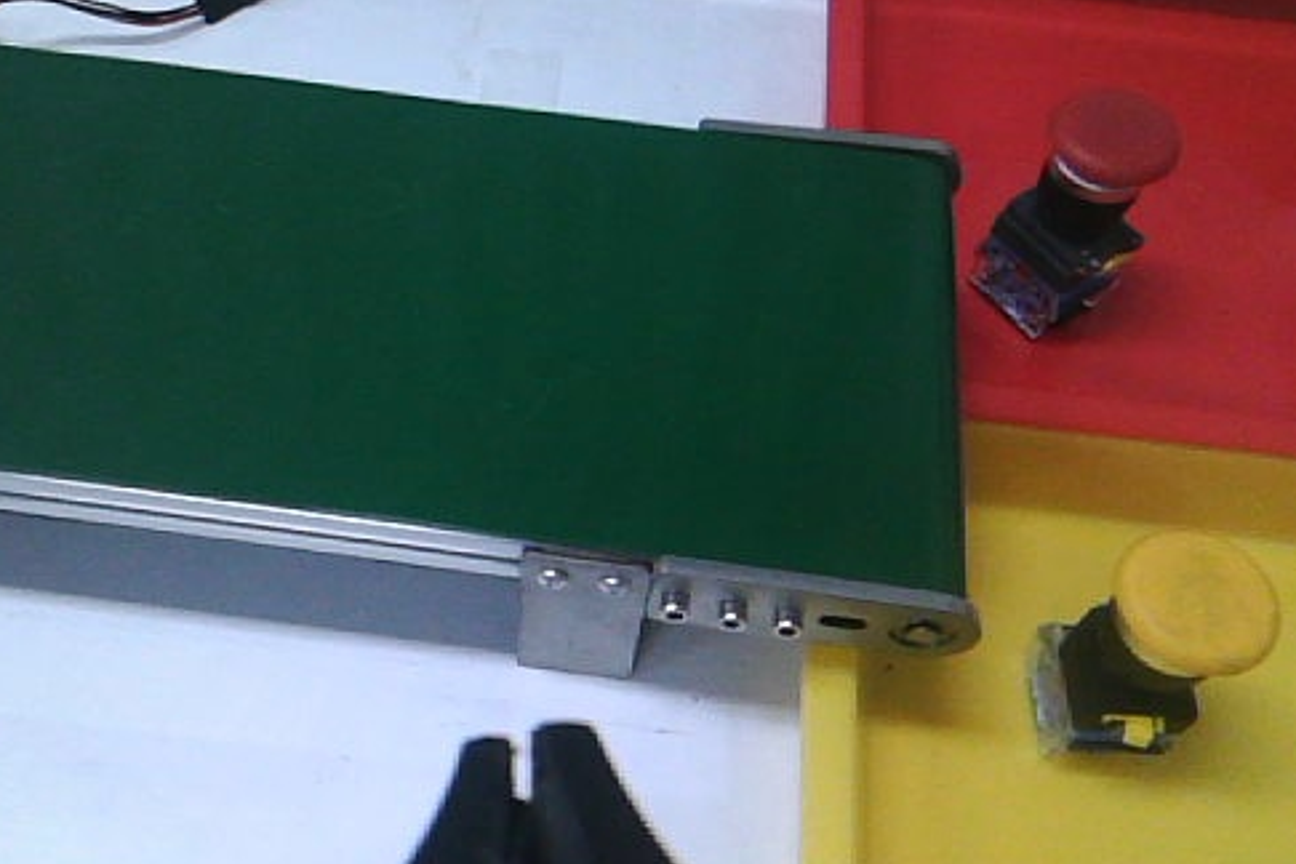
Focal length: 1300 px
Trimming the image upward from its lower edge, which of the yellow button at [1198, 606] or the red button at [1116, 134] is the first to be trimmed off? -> the yellow button
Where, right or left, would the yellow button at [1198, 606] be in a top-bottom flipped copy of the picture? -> right
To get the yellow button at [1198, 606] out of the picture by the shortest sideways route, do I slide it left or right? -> right
